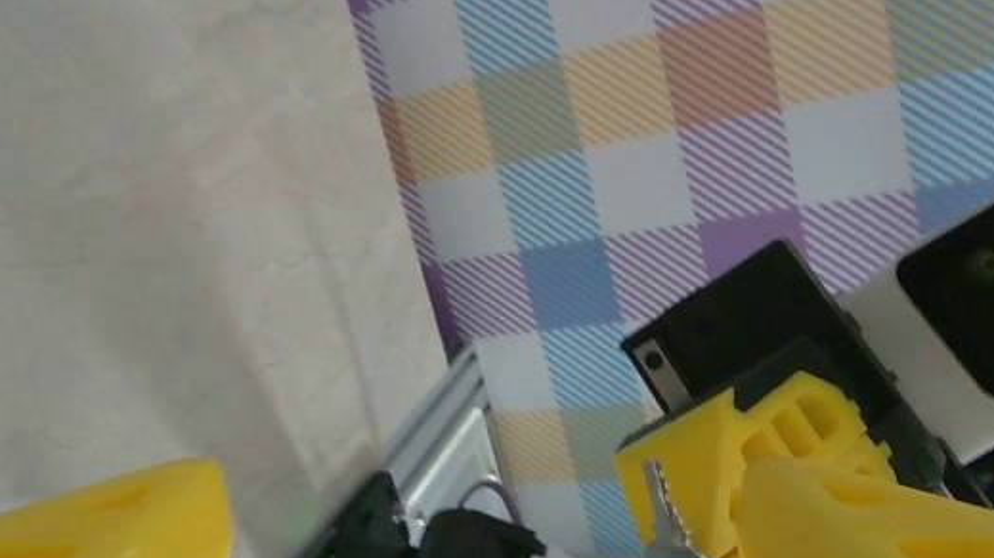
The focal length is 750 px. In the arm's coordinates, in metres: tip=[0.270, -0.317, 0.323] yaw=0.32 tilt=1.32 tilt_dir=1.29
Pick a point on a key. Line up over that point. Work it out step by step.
Key: pixel (660, 541)
Spot straight below the gripper: left of the image
Gap right in the image: about 0.070 m
Gap up in the image: about -0.002 m
Image right, in the arm's axes = (cos(yaw), sin(yaw)) = (cos(0.32), sin(0.32)) = (0.949, 0.315)
Image up, in the arm's axes = (-sin(yaw), cos(yaw)) = (-0.315, 0.949)
Move = gap right * image right + gap up * image up = 0.070 * (0.949, 0.315) + (-0.002) * (-0.315, 0.949) = (0.067, 0.020) m
New position = tip + move = (0.270, -0.317) + (0.067, 0.020) = (0.337, -0.297) m
Length of the move = sqrt(0.067^2 + 0.020^2) = 0.070 m
Lined up before the move (within 0.02 m)? 0.070 >= 0.02, so no
